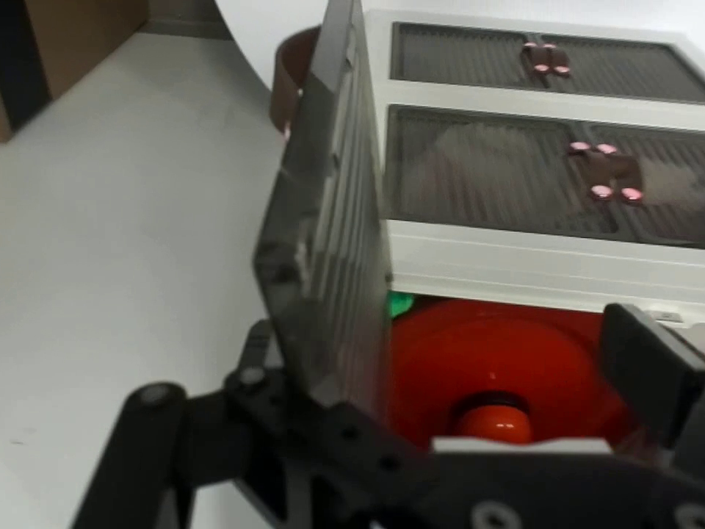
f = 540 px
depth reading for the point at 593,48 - 727 mm
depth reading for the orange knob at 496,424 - 446 mm
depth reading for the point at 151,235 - 839 mm
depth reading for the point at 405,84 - 603 mm
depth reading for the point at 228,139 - 1065 mm
